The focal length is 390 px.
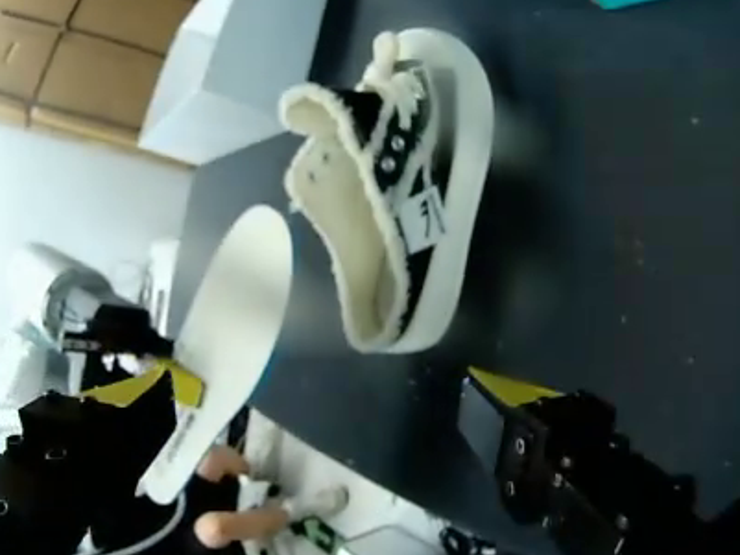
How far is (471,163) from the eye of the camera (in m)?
0.257

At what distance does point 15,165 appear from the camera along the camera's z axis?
965 mm

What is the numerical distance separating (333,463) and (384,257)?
1.265 m

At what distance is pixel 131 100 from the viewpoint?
116.3 centimetres

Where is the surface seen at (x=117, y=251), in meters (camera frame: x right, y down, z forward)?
(-0.991, -0.085, 1.312)

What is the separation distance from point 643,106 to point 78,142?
5.430 ft

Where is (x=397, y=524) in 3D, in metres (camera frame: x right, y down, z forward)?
(0.106, 0.742, 1.005)

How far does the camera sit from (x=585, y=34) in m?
0.214

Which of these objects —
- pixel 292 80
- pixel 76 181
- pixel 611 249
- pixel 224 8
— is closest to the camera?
pixel 611 249

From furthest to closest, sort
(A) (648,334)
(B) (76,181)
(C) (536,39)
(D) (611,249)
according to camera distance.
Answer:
(B) (76,181) → (C) (536,39) → (D) (611,249) → (A) (648,334)

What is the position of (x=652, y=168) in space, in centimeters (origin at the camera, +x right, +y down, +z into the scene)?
(17.3, -5.9, 18.4)

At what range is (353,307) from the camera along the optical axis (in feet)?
0.934

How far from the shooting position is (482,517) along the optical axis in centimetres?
22.7

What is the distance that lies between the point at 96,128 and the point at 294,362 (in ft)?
4.296

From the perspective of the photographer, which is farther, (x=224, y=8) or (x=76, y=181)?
(x=76, y=181)

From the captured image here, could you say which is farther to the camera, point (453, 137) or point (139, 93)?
point (139, 93)

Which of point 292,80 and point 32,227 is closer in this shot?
point 292,80

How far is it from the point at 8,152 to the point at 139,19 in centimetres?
76.0

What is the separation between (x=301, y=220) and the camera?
43.1cm

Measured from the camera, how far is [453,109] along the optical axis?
0.817 ft

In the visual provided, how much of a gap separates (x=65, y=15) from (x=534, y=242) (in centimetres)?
173.8

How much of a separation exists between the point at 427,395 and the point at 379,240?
12.2 cm

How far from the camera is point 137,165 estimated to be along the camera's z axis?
1322 millimetres
